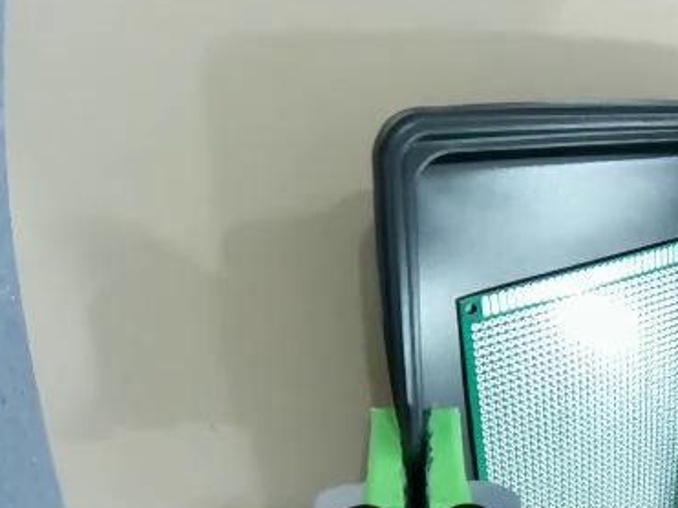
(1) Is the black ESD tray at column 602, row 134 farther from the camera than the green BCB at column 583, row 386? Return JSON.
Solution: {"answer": false}
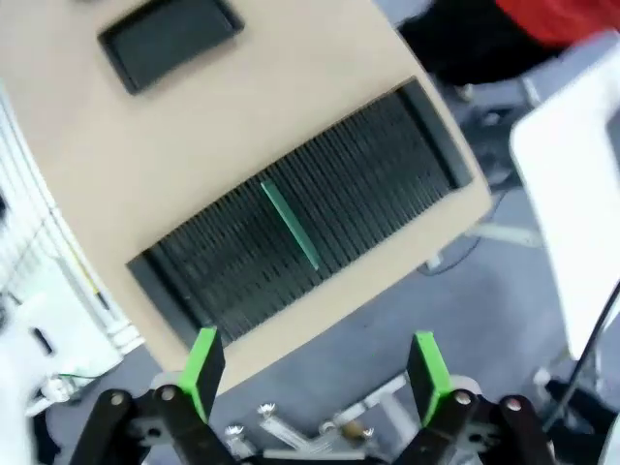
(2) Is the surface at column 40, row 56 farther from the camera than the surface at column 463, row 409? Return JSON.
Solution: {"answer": true}
